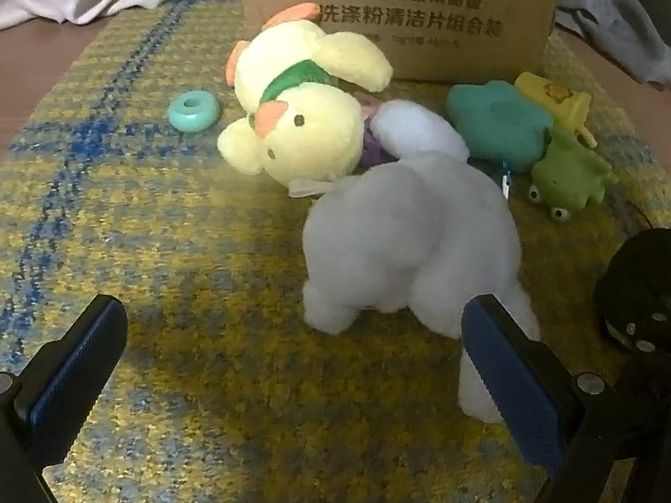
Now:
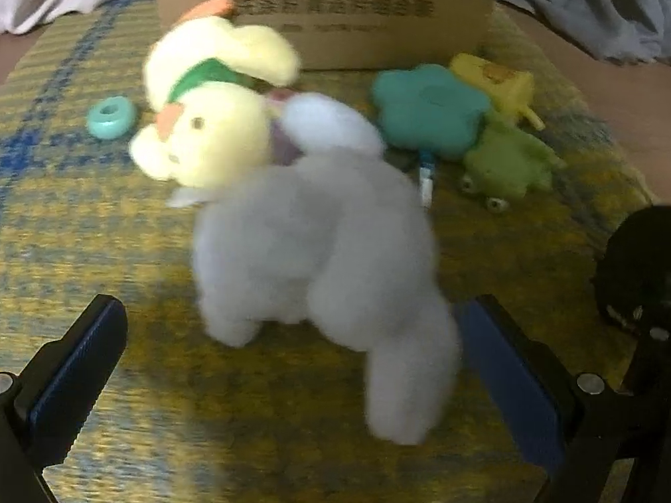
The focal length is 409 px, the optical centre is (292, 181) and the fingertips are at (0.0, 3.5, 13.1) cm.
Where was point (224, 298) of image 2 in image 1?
[336, 286]
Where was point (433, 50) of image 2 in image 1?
[498, 67]
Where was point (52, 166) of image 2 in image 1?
[131, 154]
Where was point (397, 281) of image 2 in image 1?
[490, 277]
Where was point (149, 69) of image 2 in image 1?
[240, 66]
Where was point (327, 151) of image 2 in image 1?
[424, 154]
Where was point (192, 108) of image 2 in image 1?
[293, 106]
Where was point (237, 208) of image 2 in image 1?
[363, 200]
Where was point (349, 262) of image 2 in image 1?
[455, 255]
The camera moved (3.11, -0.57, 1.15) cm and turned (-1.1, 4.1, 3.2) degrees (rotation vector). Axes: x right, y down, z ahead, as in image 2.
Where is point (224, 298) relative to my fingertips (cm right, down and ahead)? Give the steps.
Match in image 1: (336, 286)
Lens distortion: small
Corrected for the turn = (336, 286) rotated by (1.1, -4.1, -3.2) degrees = (312, 275)
Disparity in x = 312 - 224 = 88 px
Pixels from centre = 312 - 292 = 20 px
Depth = (focal length * move right - pixels from centre * move ahead) / disparity = (409 * 3.11 - 20 * 1.15) / 88 = (1271.99 - 23) / 88 = 1248.99 / 88 = 14.2 cm
Right of the camera: about -2.4 cm
Down from the camera: about 4.3 cm
Offset = (right, down, depth) - fingertips = (-2.4, 4.3, 14.2) - (0.0, 3.5, 13.1) = (-2.4, 0.8, 1.1) cm
If I closed now, would that point be between the fingertips? maybe
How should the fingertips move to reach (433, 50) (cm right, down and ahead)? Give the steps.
Match in image 1: (498, 67)
Lens distortion: too large to triangulate
Depth by eye: about 27.8 cm
Right of the camera: about 10.4 cm
Down from the camera: about -9.7 cm
Offset = (right, down, depth) - fingertips = (10.4, -9.7, 27.8) - (0.0, 3.5, 13.1) = (10.4, -13.2, 14.7) cm
If I closed now, would that point be between the fingertips? no
